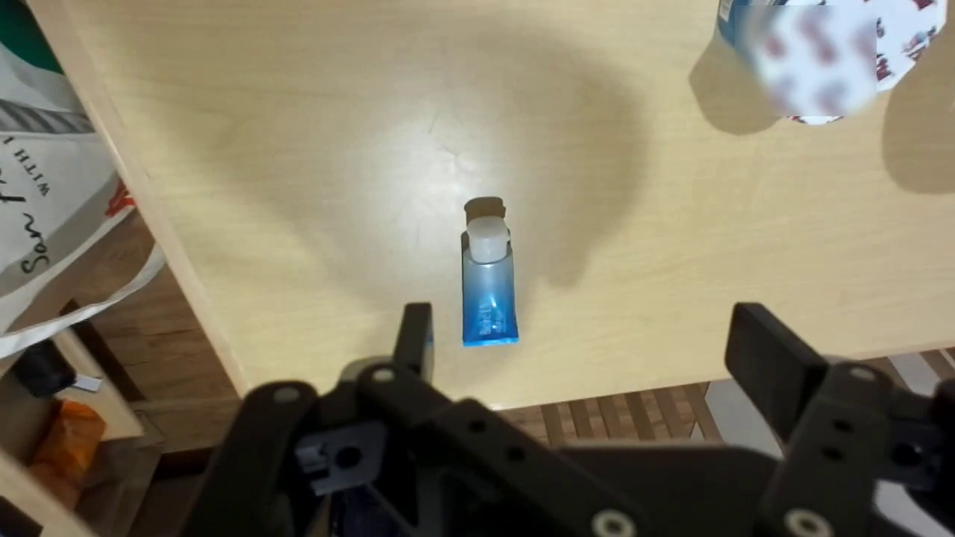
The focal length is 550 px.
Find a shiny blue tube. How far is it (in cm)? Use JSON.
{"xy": [486, 277], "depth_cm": 44.4}
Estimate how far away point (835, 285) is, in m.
0.552
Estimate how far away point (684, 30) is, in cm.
36.0
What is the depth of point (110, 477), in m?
1.597
